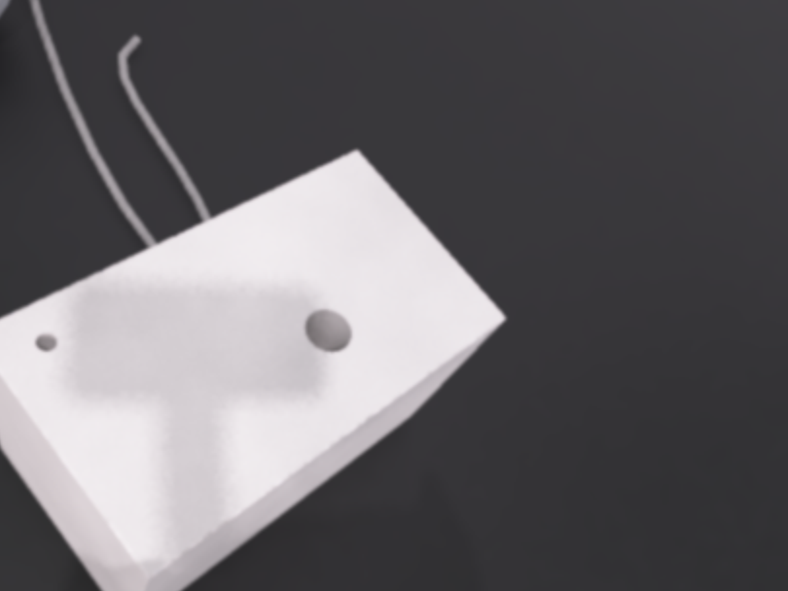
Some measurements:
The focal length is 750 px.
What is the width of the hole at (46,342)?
0.2 inches
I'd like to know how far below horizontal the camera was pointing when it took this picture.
51°
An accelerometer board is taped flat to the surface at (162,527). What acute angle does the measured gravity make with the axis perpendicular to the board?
0°
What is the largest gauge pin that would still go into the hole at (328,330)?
0.5 inches
